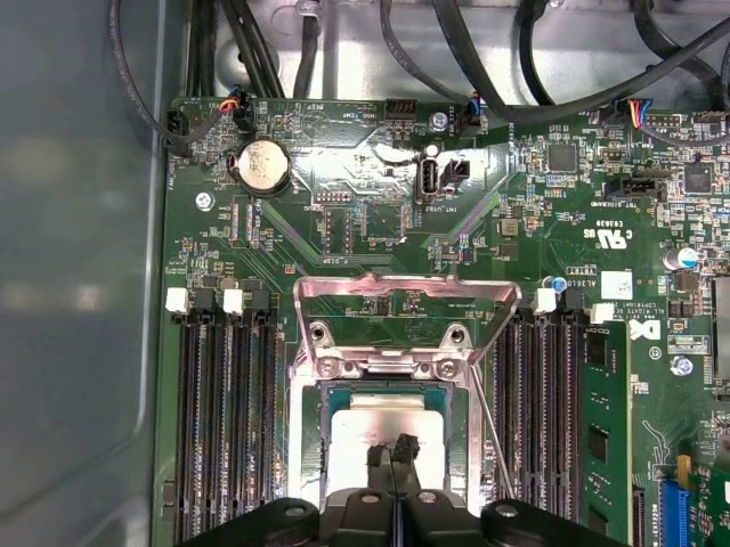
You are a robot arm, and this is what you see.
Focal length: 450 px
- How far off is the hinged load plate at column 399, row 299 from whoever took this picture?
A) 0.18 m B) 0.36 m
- A
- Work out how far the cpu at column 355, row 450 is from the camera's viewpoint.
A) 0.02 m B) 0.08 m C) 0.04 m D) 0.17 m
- D
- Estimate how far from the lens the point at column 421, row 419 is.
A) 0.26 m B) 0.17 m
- B
